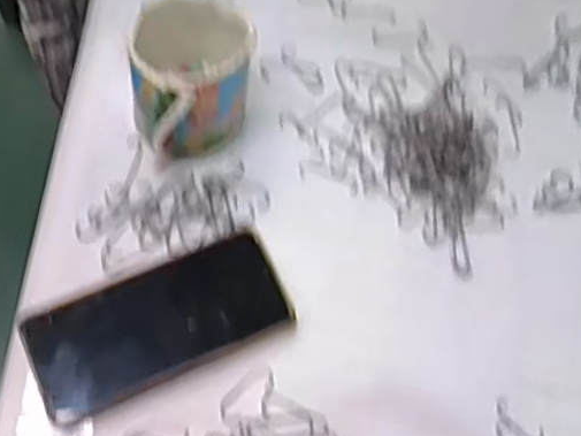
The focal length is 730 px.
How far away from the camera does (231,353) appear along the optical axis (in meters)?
0.47

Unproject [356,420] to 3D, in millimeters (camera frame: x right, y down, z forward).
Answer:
(41, 129, 463)

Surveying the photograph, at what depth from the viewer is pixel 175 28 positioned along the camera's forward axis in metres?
0.49

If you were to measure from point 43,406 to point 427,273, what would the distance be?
26.8 cm

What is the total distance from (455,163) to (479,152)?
0.02 m

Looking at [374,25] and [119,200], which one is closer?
[119,200]

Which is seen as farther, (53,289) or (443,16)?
(443,16)

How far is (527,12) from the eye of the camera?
0.58 m

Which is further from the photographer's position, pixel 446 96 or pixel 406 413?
pixel 446 96

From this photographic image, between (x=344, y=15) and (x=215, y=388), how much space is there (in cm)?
30.4

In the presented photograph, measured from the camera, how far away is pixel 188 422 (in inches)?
17.97

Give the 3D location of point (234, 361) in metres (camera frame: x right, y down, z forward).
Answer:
(-0.037, 0.094, 0.471)

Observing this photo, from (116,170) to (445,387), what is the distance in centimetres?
27.0

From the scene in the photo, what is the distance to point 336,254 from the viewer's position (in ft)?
1.66

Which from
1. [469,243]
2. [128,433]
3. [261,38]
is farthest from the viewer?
[261,38]

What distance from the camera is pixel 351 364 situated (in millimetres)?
478

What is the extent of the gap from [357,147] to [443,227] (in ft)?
0.28

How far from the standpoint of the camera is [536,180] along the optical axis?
0.53 m

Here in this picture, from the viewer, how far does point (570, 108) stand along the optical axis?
1.825ft

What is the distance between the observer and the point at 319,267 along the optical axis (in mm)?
502

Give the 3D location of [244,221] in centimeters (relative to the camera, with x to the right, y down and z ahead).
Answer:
(-3.3, 0.3, 51.1)

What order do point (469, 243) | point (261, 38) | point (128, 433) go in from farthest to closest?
1. point (261, 38)
2. point (469, 243)
3. point (128, 433)

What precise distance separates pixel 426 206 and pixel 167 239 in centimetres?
18.2
